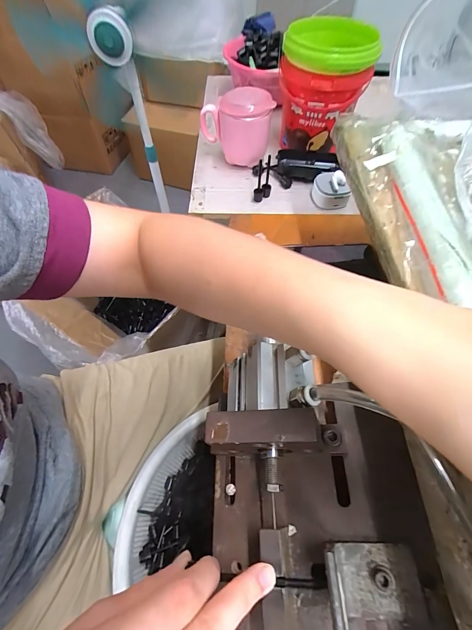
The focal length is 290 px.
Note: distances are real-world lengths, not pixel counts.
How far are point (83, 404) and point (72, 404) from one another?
0.54 inches

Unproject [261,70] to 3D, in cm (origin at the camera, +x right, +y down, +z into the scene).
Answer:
(4.6, -44.2, 53.2)

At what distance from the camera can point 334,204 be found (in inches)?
17.28

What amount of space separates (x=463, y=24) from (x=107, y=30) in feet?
2.41

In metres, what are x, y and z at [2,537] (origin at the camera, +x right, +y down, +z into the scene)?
(-0.200, 0.191, 0.252)

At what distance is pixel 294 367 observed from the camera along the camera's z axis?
0.21 metres

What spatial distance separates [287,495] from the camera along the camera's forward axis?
0.22 meters

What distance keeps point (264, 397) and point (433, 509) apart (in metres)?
0.14

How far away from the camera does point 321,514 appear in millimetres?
208

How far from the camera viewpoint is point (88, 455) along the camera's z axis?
0.38 meters

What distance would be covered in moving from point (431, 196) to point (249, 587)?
27.5 centimetres

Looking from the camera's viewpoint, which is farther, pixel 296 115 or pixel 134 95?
pixel 134 95

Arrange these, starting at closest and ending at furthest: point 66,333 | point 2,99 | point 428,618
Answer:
point 428,618 < point 66,333 < point 2,99

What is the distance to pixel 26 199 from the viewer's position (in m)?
0.17

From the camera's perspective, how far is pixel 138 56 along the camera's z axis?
2.958ft

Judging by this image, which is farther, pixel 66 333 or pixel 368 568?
pixel 66 333

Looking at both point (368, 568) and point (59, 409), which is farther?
point (59, 409)

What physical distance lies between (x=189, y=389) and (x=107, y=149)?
168.5 centimetres

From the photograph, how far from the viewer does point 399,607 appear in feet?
0.56

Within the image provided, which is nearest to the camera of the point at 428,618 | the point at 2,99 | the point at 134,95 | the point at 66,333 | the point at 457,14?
the point at 428,618

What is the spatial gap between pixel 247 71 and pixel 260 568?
708mm

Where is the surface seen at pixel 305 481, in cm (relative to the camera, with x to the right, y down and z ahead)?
(5.2, 12.5, 22.2)

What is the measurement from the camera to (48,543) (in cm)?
29.7
